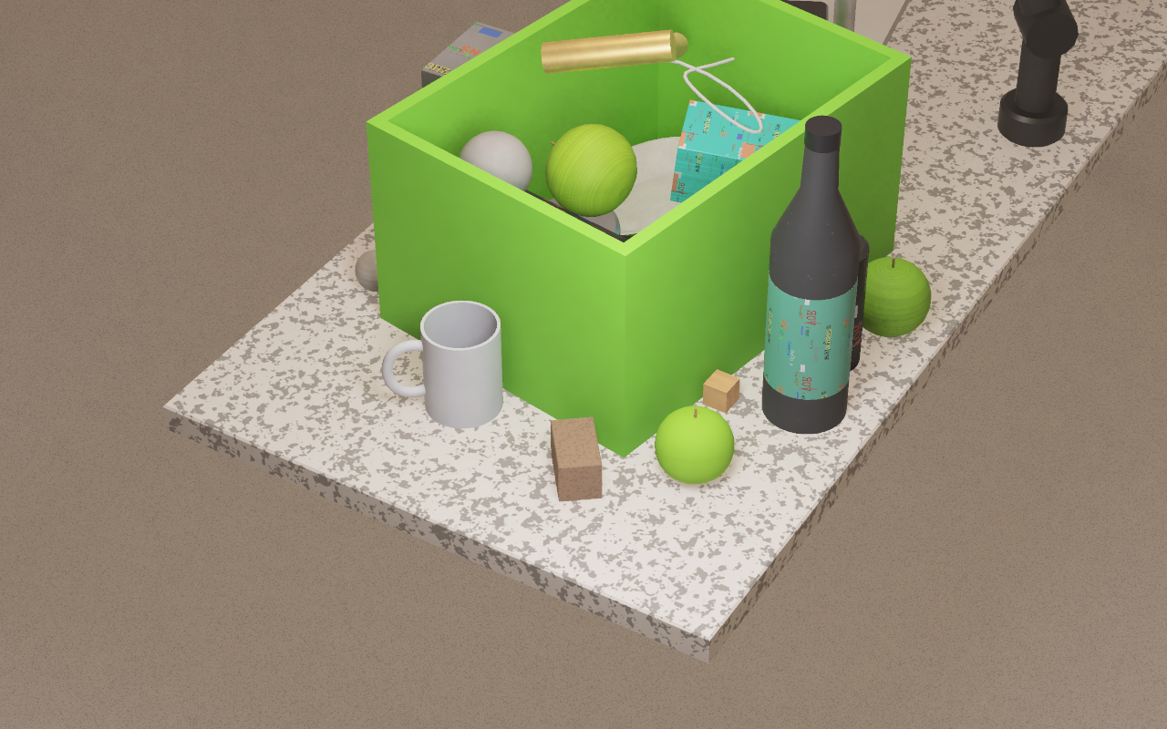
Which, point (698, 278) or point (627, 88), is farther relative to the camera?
point (627, 88)

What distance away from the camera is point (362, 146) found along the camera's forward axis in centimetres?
388.4

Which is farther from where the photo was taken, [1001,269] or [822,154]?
[1001,269]

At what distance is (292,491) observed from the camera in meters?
3.256

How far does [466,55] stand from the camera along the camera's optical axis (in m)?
2.350

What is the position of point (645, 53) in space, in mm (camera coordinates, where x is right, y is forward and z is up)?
(52, 2028, 258)

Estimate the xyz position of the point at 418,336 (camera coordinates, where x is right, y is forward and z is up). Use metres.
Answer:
(-0.152, 2.257, 0.026)

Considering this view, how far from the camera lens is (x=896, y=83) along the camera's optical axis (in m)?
2.222

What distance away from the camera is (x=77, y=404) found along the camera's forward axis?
3397 millimetres

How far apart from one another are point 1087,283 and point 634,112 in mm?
1353

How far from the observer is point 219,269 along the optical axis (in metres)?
3.636

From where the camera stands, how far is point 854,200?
7.406 ft

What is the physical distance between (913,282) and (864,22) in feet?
1.743

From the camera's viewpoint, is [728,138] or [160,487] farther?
[160,487]

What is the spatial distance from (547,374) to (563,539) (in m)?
0.168

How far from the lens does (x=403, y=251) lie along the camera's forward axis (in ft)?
7.235

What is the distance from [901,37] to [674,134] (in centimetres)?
33.8
